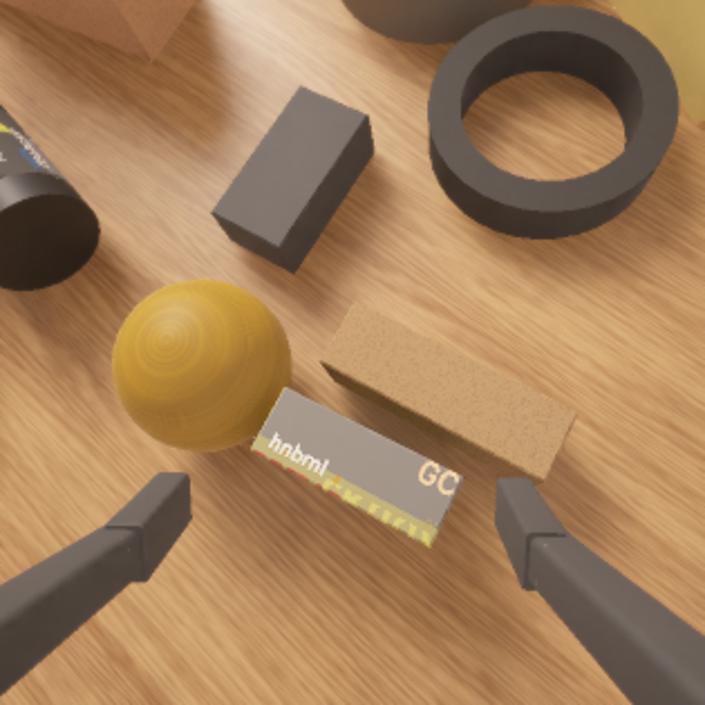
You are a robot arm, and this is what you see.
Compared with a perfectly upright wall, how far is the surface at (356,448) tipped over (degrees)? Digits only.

90

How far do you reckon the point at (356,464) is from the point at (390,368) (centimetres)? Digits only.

4.2

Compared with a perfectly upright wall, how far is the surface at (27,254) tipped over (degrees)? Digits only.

0

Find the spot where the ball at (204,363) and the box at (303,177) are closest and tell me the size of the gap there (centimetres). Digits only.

2.5

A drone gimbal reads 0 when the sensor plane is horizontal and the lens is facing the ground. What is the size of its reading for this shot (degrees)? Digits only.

19

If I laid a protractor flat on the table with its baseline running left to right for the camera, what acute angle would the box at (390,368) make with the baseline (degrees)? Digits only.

30

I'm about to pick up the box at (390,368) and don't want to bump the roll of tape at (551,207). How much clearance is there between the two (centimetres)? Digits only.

6.8

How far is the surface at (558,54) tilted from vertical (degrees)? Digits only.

0

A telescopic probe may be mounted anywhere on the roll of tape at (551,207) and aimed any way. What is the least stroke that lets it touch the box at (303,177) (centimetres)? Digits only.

2.6

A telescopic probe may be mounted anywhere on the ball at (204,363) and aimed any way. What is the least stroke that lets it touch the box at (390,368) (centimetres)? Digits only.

1.2

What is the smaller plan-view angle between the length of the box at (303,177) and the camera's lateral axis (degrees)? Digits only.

58

